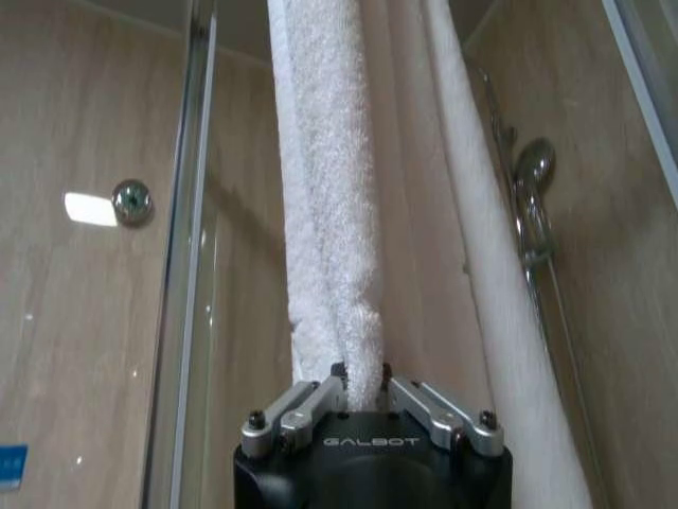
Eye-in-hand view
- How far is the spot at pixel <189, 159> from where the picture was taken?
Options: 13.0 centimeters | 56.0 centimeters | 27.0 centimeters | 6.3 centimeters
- 56.0 centimeters
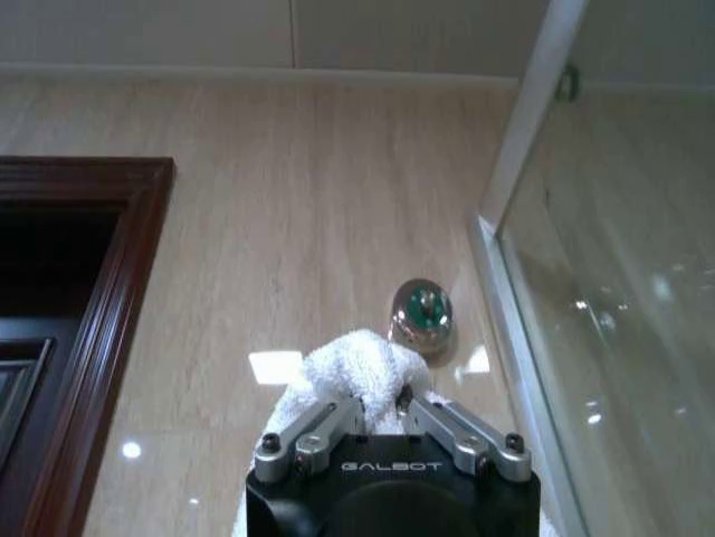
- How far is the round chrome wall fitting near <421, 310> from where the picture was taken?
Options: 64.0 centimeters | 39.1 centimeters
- 39.1 centimeters
